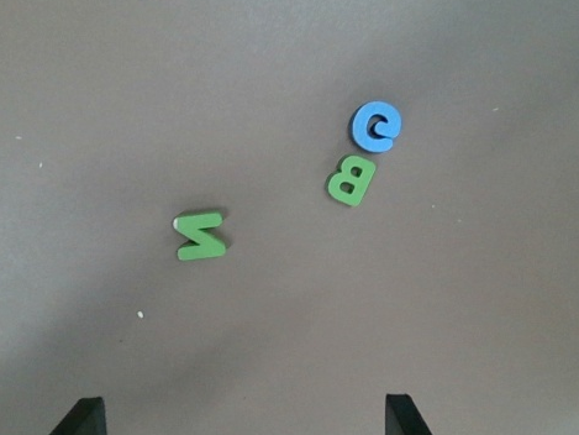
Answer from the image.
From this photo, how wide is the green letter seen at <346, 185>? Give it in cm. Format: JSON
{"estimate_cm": 2.3}
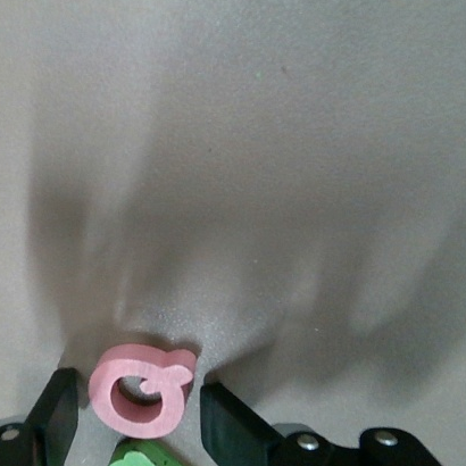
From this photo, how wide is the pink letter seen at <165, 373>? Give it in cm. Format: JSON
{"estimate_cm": 3.2}
